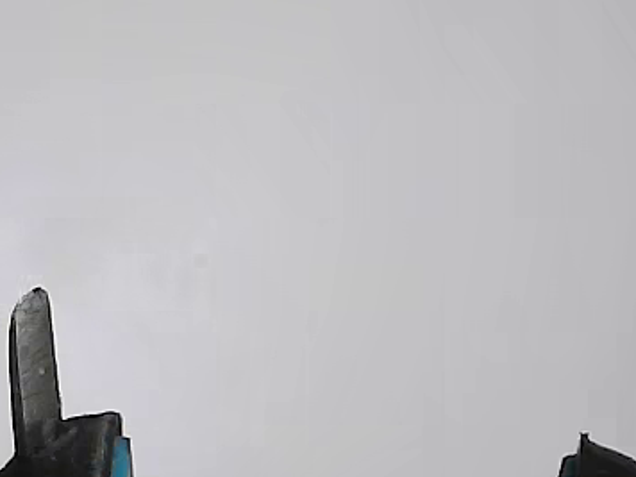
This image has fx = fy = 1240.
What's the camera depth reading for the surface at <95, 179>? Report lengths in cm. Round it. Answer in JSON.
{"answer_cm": 33}
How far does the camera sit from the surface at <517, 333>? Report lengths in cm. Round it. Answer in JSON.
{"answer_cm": 38}
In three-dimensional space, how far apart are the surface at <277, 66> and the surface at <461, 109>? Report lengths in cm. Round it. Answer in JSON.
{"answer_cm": 6}
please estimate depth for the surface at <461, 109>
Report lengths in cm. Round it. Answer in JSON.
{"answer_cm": 39}
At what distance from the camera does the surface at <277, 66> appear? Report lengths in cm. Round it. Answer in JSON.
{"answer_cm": 36}
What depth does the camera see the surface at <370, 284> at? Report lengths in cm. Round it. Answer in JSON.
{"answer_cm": 36}
